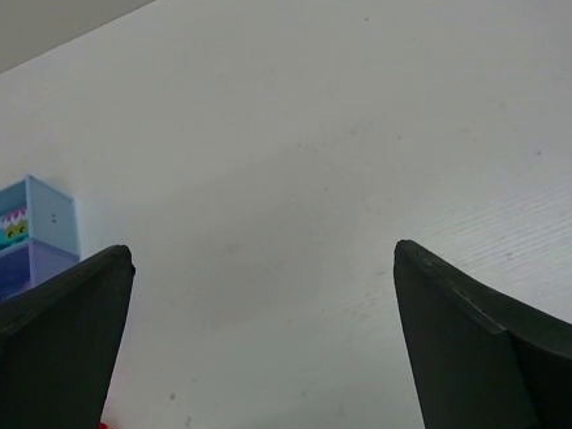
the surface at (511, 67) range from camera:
19.4 inches
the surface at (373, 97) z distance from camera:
20.6 inches
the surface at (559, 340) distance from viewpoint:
3.1 inches
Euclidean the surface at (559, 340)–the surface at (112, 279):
4.0 inches
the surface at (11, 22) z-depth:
24.8 inches
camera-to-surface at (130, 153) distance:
23.2 inches
